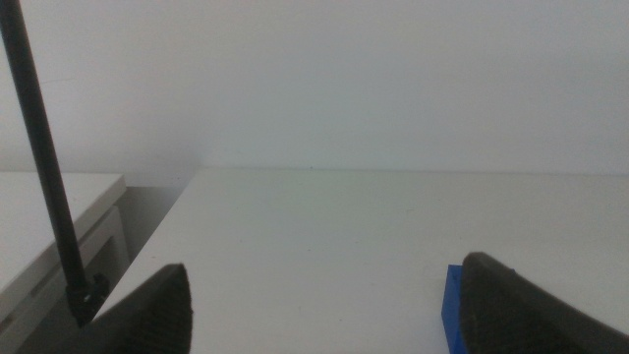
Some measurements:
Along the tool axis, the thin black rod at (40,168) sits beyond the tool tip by 295 millimeters.
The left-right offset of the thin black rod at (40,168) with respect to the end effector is 260 millimeters to the left.
